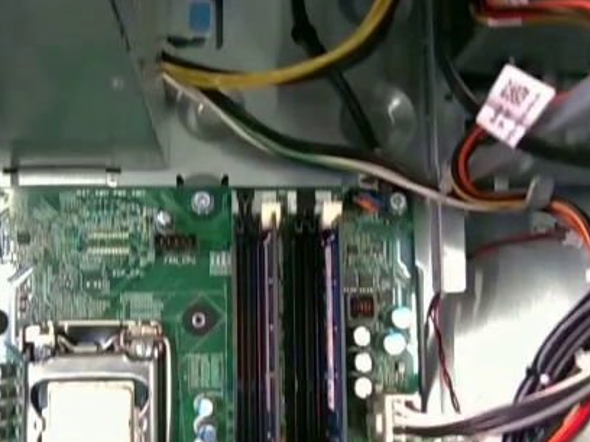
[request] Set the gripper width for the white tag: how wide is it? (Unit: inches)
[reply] About 0.5in across.
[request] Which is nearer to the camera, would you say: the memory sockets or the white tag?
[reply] The white tag is closer to the camera.
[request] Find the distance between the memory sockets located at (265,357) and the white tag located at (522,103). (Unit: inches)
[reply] Looks like 4.4in.
